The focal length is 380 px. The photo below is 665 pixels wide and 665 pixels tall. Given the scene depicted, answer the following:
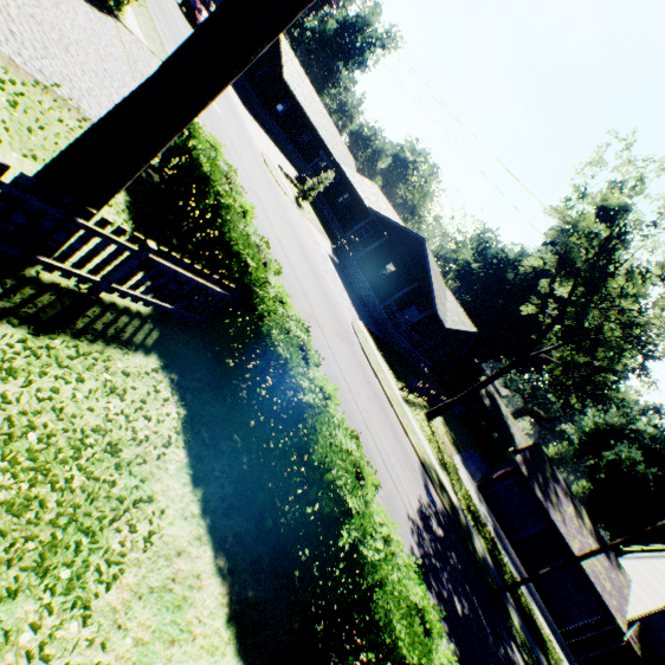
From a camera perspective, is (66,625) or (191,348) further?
(191,348)

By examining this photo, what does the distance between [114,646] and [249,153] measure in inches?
971

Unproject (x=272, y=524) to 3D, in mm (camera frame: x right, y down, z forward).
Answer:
(-1012, 3252, 6532)

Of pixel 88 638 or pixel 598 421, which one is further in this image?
pixel 598 421

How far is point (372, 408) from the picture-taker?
15746 millimetres

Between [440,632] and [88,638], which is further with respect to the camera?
[440,632]

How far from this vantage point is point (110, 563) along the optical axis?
13.1 feet

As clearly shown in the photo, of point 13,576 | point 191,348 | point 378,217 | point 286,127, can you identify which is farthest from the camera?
point 286,127

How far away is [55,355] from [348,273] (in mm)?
29020

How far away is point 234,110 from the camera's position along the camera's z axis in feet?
92.2

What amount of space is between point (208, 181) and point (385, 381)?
14.5 meters

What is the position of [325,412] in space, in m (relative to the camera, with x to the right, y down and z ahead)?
(-0.11, 1.30, 6.26)

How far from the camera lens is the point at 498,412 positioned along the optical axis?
5860 centimetres

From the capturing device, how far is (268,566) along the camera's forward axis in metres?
5.92

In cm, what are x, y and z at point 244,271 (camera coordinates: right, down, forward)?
(-176, -123, 755)

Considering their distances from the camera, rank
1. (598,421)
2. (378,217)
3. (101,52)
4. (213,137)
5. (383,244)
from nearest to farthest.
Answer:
(213,137) < (101,52) < (378,217) < (383,244) < (598,421)

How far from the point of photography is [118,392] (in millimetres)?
5225

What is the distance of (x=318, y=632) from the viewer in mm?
5253

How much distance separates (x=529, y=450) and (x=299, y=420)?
2921 centimetres

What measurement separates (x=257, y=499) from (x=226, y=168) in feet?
26.3

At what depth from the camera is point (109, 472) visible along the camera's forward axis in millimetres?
4529

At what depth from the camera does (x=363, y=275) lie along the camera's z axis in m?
33.1

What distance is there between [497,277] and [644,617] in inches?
1330
